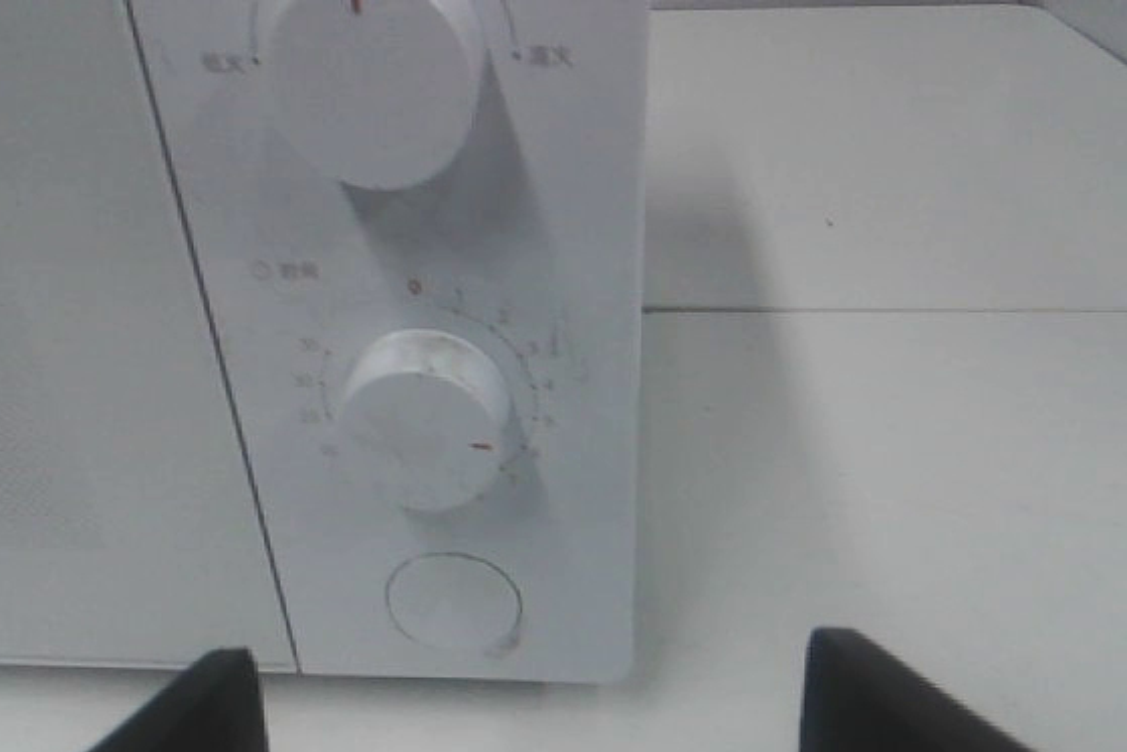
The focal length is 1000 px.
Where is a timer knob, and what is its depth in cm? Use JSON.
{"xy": [430, 416], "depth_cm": 21.0}
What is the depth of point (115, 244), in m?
0.215
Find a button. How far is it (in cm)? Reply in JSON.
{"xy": [456, 601], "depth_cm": 26.1}
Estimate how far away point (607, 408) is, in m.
0.225
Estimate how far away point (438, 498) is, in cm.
22.3
